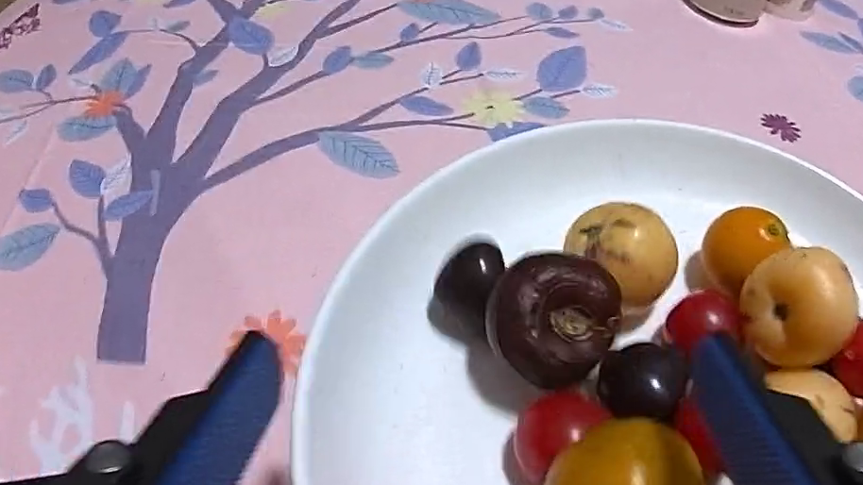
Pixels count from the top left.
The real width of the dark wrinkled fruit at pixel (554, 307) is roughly 3.9 cm.
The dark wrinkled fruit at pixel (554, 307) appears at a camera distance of 16.9 cm.
